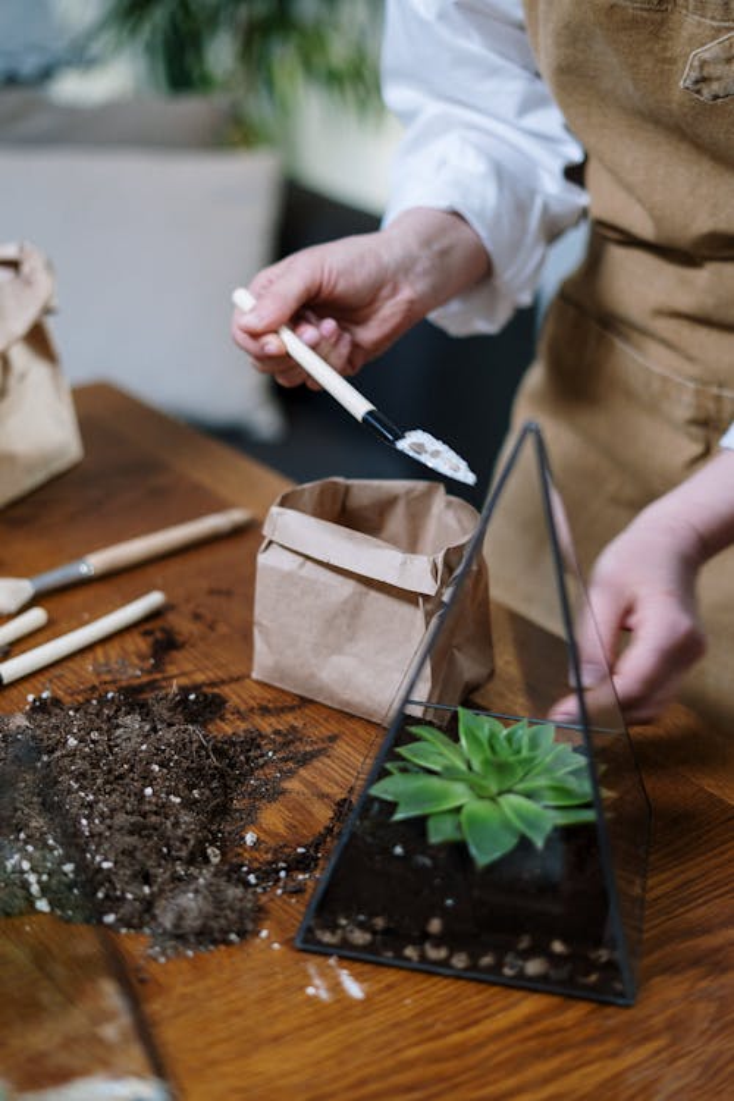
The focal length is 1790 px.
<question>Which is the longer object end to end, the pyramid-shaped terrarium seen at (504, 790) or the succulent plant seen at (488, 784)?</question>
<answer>pyramid-shaped terrarium</answer>
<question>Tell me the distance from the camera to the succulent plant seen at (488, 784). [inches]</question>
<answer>30.1</answer>
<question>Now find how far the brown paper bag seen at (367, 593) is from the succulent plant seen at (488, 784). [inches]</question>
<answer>6.3</answer>
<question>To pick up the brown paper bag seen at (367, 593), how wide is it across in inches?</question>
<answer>5.2</answer>
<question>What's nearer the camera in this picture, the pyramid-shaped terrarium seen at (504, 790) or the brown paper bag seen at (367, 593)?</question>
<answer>pyramid-shaped terrarium</answer>
